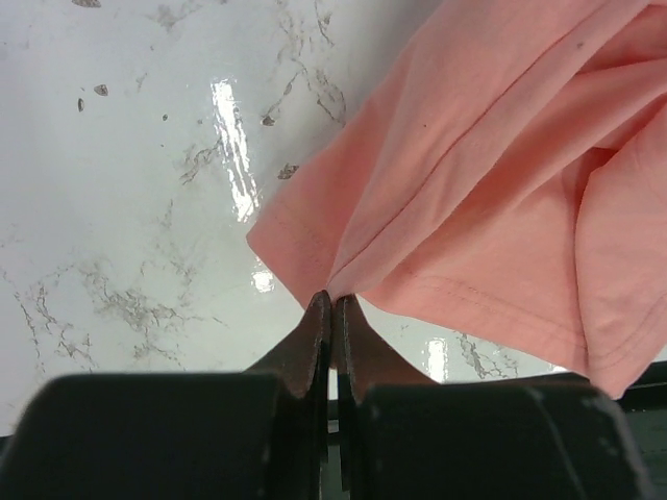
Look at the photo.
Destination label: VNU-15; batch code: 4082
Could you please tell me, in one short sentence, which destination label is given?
The destination label is VNU-15.
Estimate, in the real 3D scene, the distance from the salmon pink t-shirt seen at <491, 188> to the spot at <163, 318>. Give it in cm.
17.8
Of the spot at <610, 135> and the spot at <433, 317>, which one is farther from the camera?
spot at <433, 317>
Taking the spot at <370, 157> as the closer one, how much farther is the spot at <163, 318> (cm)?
3.8
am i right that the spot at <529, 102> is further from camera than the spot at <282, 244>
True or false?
False.
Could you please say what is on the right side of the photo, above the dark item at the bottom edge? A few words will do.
A piece of pink fabric
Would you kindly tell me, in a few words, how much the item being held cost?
Sorry, the photo can't show that.
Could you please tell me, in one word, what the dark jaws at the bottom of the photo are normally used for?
Gripping
